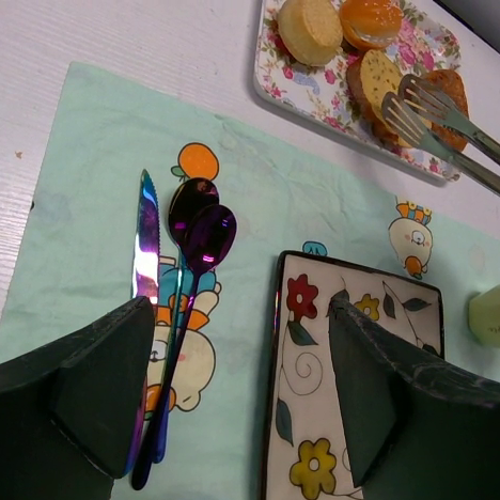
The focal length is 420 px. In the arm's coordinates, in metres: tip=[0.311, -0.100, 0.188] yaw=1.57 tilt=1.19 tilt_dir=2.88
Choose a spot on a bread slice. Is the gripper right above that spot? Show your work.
Bread slice: pixel (309, 24)
Going straight down, the gripper lands at: (115, 331)
Gap right in the picture ≈ 0.134 m
Gap up in the picture ≈ 0.274 m
Picture right, in the arm's axes = (cos(yaw), sin(yaw)) = (cos(1.57), sin(1.57)) = (0.001, 1.000)
Picture up, in the arm's axes = (-sin(yaw), cos(yaw)) = (-1.000, 0.001)
Move = gap right × picture right + gap up × picture up = 0.134 × (0.001, 1.000) + 0.274 × (-1.000, 0.001) = (-0.274, 0.134) m
Target = tip + move = (0.311, -0.100) + (-0.274, 0.134) = (0.037, 0.034) m
Distance to move = √((-0.274)² + 0.134²) = 0.305 m
Lined up (within 0.02 m)? 0.305 ≥ 0.02, so no
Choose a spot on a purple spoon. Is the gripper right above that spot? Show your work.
Purple spoon: pixel (209, 237)
Going straight down, the gripper lands at: (115, 331)
Gap right in the picture ≈ 0.057 m
Gap up in the picture ≈ 0.070 m
Picture right, in the arm's axes = (cos(yaw), sin(yaw)) = (cos(1.57), sin(1.57)) = (0.001, 1.000)
Picture up, in the arm's axes = (-sin(yaw), cos(yaw)) = (-1.000, 0.001)
Move = gap right × picture right + gap up × picture up = 0.057 × (0.001, 1.000) + 0.070 × (-1.000, 0.001) = (-0.070, 0.057) m
Target = tip + move = (0.311, -0.100) + (-0.070, 0.057) = (0.241, -0.043) m
Distance to move = √((-0.070)² + 0.057²) = 0.090 m
Lined up (within 0.02 m)? 0.090 ≥ 0.02, so no
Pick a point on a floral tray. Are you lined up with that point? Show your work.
Floral tray: pixel (313, 93)
Going straight down, the gripper lands at: (115, 331)
Gap right in the picture ≈ 0.169 m
Gap up in the picture ≈ 0.238 m
Picture right, in the arm's axes = (cos(yaw), sin(yaw)) = (cos(1.57), sin(1.57)) = (0.001, 1.000)
Picture up, in the arm's axes = (-sin(yaw), cos(yaw)) = (-1.000, 0.001)
Move = gap right × picture right + gap up × picture up = 0.169 × (0.001, 1.000) + 0.238 × (-1.000, 0.001) = (-0.238, 0.169) m
Target = tip + move = (0.311, -0.100) + (-0.238, 0.169) = (0.073, 0.069) m
Distance to move = √((-0.238)² + 0.169²) = 0.292 m
Lined up (within 0.02 m)? 0.292 ≥ 0.02, so no
